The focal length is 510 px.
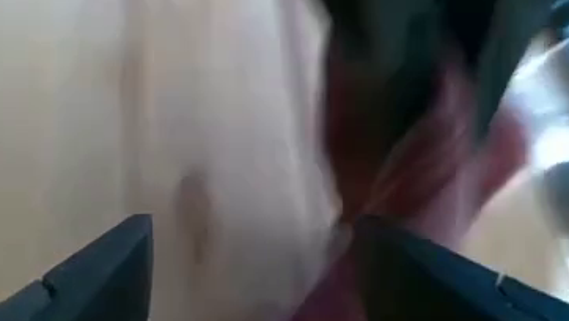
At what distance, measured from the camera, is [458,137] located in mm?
125

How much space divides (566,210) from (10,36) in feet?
1.34

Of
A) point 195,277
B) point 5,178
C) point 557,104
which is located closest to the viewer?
point 5,178

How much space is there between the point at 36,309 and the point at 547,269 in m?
0.37

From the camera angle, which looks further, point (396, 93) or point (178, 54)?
point (178, 54)

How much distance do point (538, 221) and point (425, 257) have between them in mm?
337

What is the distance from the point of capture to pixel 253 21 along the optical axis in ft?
0.92

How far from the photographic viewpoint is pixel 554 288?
360mm

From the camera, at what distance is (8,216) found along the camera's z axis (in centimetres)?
15.8

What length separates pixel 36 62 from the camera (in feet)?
0.61

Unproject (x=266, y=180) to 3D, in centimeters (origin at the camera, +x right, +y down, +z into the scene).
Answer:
(-0.9, 0.9, 23.8)

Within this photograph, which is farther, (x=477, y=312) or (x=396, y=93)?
(x=396, y=93)

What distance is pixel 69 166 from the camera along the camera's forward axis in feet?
0.58

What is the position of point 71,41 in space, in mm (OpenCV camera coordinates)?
(-88, -49, 200)

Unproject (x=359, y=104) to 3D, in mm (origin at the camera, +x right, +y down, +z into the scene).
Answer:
(18, -14, 131)

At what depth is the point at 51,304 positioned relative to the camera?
6.3 centimetres

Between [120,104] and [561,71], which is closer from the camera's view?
[120,104]

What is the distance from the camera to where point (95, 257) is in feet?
0.26

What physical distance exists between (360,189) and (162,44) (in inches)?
5.29

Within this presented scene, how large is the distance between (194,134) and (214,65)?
44mm

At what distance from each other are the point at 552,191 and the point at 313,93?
23.8 cm

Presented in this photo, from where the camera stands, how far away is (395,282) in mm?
92

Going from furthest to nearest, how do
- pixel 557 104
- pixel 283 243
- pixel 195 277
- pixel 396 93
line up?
pixel 557 104
pixel 283 243
pixel 195 277
pixel 396 93
